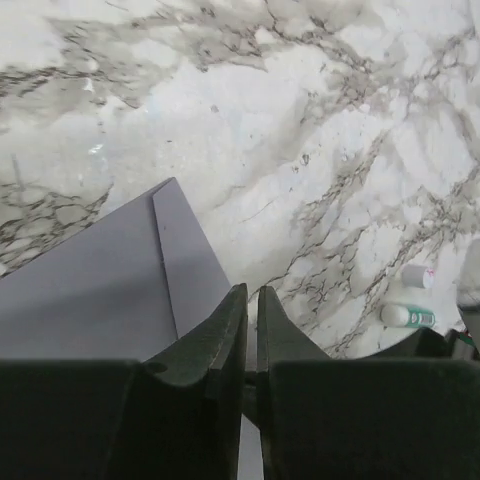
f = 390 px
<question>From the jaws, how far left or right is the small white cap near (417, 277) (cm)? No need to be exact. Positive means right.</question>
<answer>+14</answer>
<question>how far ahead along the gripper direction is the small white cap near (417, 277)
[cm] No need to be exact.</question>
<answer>12</answer>
